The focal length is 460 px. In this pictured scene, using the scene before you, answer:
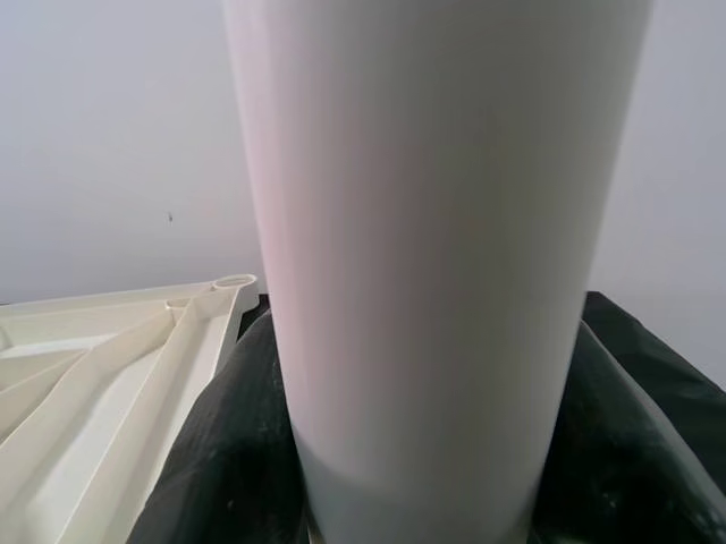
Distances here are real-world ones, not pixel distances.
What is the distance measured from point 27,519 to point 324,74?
328mm

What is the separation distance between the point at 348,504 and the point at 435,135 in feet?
0.156

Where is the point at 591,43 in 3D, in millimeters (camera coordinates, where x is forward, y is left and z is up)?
(48, -24, 23)

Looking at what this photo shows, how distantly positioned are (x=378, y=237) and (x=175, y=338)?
42.6cm

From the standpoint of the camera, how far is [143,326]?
47.1 cm

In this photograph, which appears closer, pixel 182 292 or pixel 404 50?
pixel 404 50

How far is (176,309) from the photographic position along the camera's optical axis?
50.1cm

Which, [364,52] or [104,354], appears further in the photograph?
[104,354]

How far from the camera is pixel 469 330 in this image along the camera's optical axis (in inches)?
2.26

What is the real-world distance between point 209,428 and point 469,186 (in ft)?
0.141

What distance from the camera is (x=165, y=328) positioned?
491 mm

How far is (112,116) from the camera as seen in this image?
1.820 feet

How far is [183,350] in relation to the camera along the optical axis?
17.22 inches

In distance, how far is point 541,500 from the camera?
0.204ft

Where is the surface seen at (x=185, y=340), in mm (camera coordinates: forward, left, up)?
(449, 174, -75)

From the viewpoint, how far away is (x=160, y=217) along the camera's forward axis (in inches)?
23.48

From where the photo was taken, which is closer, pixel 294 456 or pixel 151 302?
pixel 294 456

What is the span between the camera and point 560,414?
61 mm

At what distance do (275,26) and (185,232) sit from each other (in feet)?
1.960

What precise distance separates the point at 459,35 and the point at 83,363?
1.496 feet

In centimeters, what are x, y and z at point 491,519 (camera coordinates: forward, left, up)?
(5.9, -1.7, -3.3)
